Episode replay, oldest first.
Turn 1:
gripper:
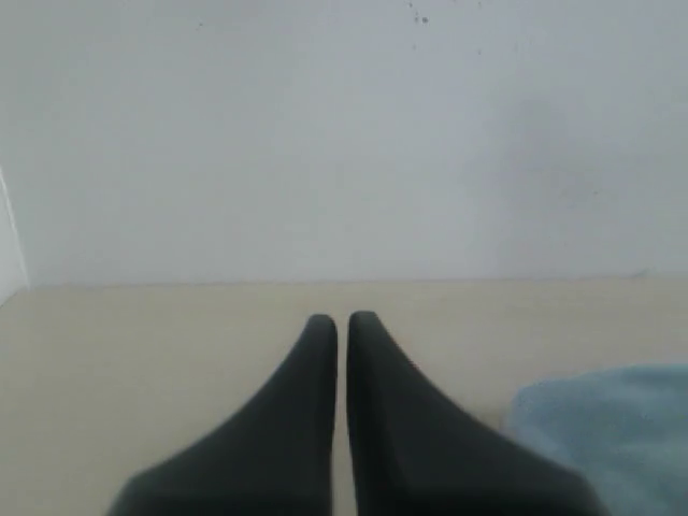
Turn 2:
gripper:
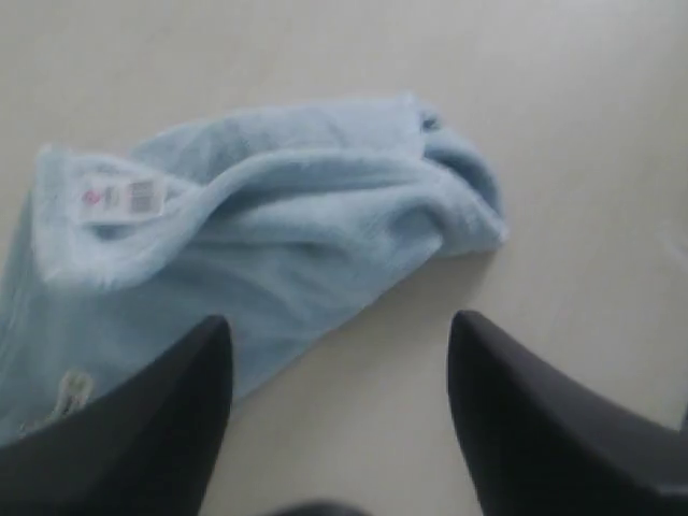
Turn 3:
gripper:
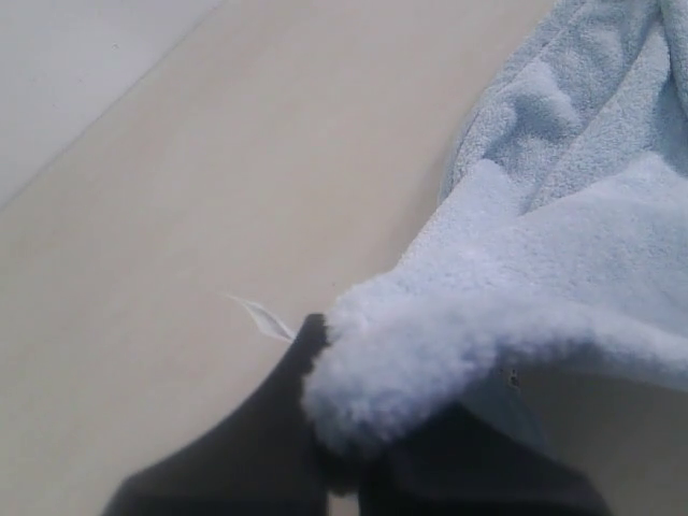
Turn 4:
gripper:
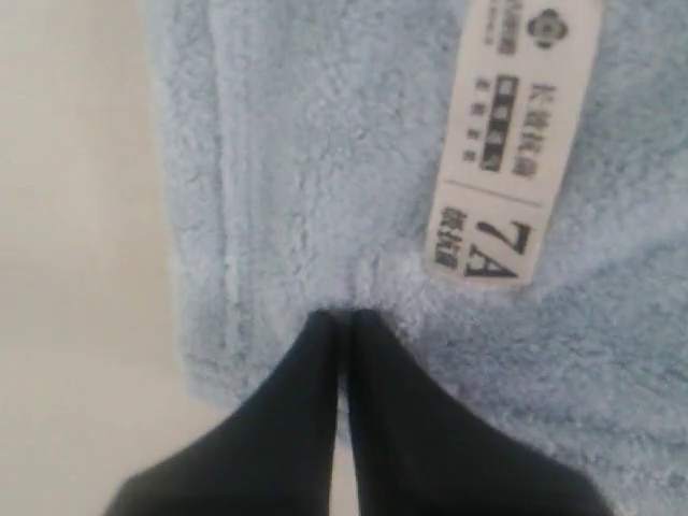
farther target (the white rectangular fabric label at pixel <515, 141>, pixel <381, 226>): Pixel <381, 226>.
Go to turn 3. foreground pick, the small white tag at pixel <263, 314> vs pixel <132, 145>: The small white tag at pixel <263, 314>.
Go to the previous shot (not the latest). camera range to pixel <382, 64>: 18.9 inches.
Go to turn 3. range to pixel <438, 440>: 2.6 inches.
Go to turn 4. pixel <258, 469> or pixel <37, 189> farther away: Pixel <37, 189>.
